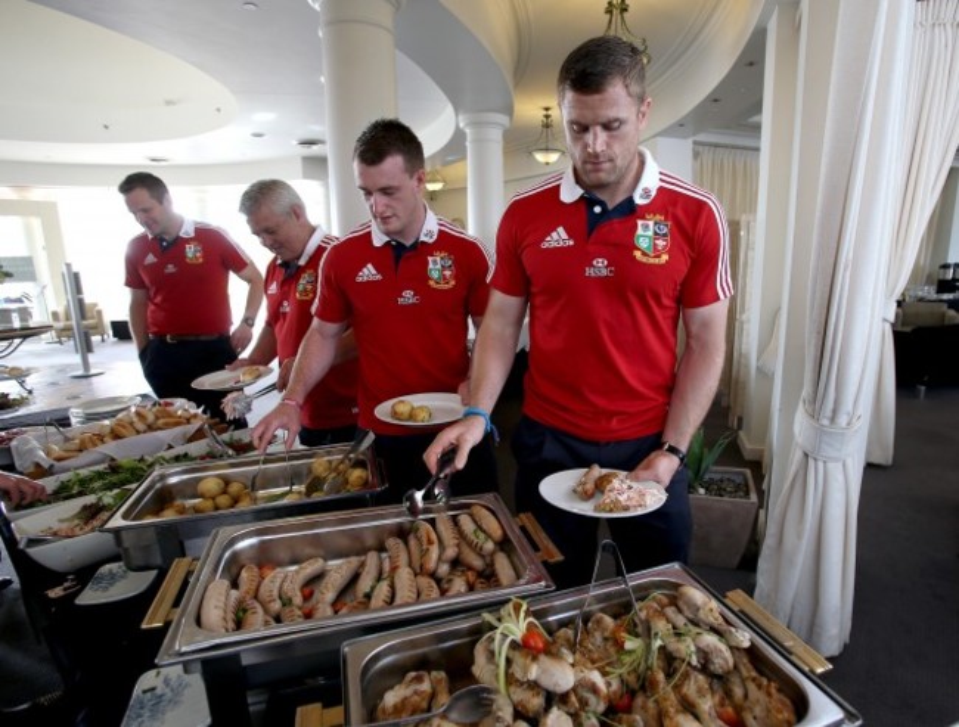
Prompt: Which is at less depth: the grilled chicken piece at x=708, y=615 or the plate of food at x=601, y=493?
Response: The grilled chicken piece.

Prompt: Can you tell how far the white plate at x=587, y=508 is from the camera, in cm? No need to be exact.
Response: Around 103 cm.

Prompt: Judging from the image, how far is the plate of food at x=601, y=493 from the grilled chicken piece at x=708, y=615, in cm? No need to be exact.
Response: Around 29 cm.

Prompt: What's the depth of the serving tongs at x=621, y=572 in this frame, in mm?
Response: Around 868 mm.

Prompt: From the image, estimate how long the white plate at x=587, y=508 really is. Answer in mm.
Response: Around 205 mm.

